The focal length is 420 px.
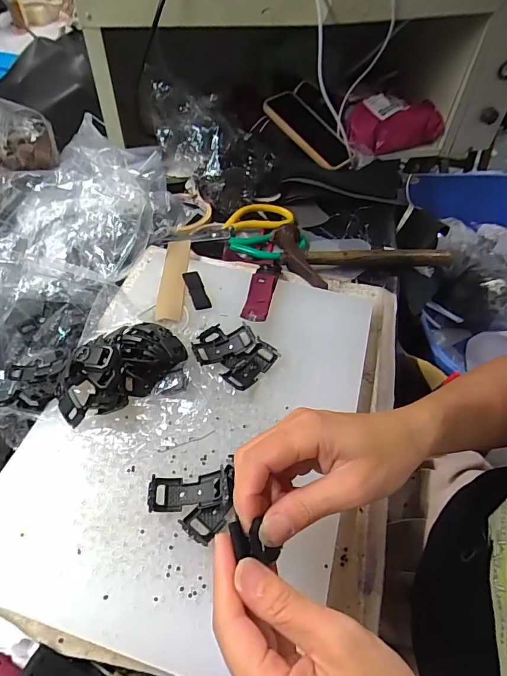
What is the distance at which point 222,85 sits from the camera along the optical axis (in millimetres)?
734

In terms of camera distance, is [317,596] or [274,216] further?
[274,216]

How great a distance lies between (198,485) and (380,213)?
0.517m

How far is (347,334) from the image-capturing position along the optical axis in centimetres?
44.8

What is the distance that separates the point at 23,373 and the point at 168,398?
0.142 metres

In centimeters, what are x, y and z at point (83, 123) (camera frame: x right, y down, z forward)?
(-27.4, -34.5, 67.8)

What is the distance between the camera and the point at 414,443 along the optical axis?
252mm

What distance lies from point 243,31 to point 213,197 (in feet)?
0.692

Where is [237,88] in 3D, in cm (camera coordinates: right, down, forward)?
(-2.9, -44.8, 75.7)

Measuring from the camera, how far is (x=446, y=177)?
3.005 feet

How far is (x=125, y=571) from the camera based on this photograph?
0.941 feet

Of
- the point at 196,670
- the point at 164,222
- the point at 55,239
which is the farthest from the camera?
the point at 164,222

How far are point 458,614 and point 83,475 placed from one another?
307 mm

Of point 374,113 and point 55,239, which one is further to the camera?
point 374,113

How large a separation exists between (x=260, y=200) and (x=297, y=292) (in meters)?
0.234

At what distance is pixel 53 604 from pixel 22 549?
0.044m

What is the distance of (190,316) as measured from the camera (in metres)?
0.433

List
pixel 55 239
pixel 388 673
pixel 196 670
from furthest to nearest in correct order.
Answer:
pixel 55 239 → pixel 196 670 → pixel 388 673

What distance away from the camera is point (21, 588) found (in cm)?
27.8

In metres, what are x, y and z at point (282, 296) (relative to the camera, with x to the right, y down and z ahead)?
(0.031, -0.046, 0.462)

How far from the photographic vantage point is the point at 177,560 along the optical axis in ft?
0.958

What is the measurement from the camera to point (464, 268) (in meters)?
0.831

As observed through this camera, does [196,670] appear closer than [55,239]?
Yes
